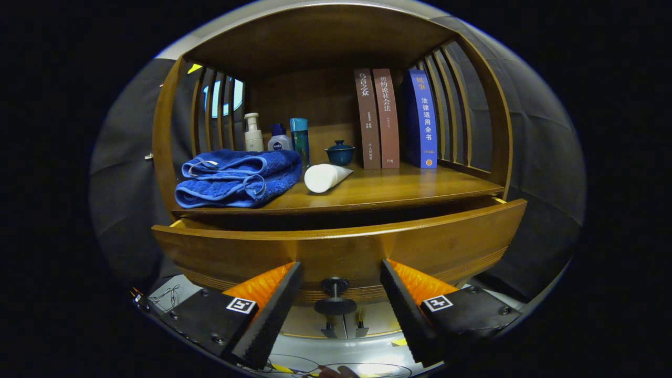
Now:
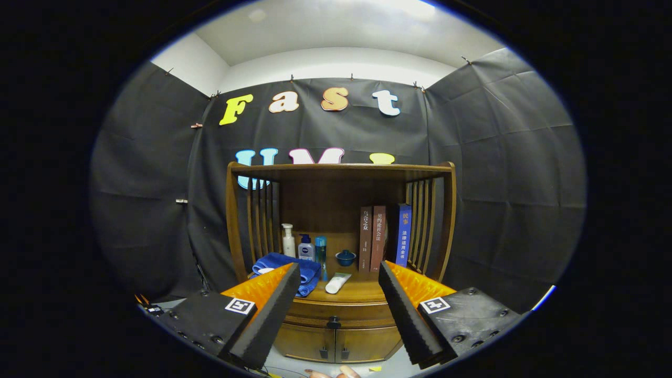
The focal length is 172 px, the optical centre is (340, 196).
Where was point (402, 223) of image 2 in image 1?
[418, 88]
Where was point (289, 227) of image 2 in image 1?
[252, 115]
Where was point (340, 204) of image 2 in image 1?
[326, 90]
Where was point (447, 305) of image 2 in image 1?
on the gripper
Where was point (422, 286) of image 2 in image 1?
on the gripper
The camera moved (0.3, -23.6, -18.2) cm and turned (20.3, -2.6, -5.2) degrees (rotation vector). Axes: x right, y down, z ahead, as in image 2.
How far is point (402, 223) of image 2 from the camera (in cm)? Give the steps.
In image 1: (418, 88)
Lens distortion: too large to triangulate
Depth by eye ≈ 51.0 cm
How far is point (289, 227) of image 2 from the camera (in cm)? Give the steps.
In image 1: (252, 115)
Lens distortion: too large to triangulate
Depth by eye ≈ 57.7 cm
